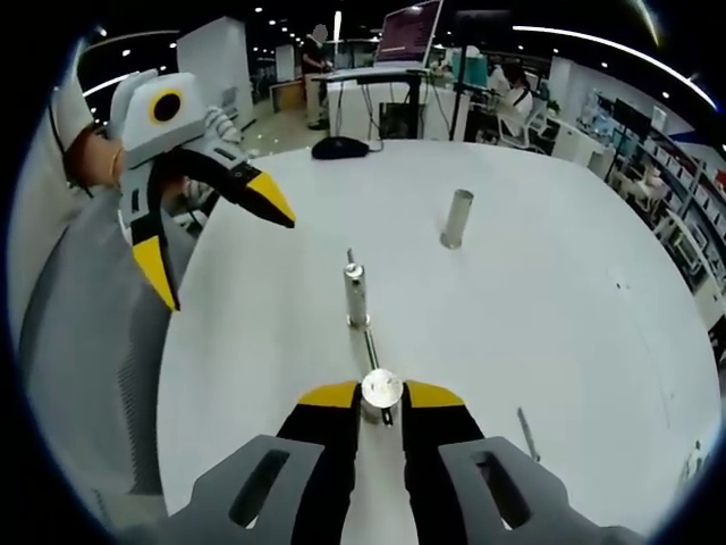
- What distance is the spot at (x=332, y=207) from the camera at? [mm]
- 303 millimeters
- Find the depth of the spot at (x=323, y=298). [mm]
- 210 millimeters
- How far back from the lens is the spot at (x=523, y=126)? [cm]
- 154.7 centimeters
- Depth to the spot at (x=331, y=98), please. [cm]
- 155.2 centimeters
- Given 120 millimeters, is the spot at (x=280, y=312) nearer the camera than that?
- no
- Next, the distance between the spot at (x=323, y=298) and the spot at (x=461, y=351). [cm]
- 12.5 centimeters
